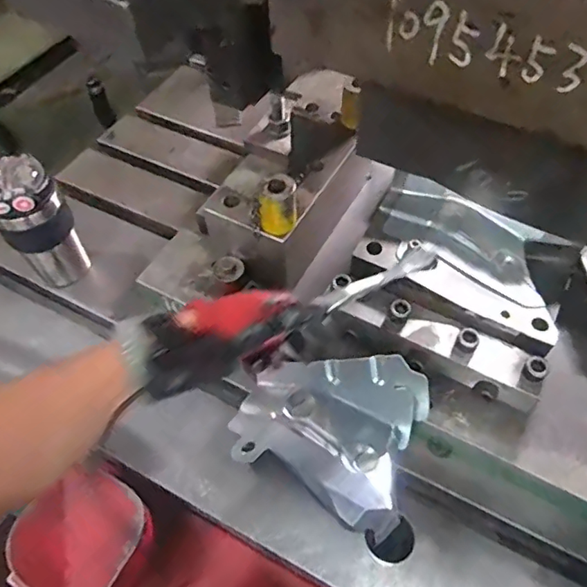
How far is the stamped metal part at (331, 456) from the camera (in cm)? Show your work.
Edges: (230, 421), (425, 419)
True size ~ 20.7 cm
Size in the image = sqrt((425 - 230)**2 + (421 - 419)**2) = 195 px
Focal length ~ 520 px
Distance from the camera = focal length * true size / size in the image = 520 * 20.7 / 195 = 55.2 cm
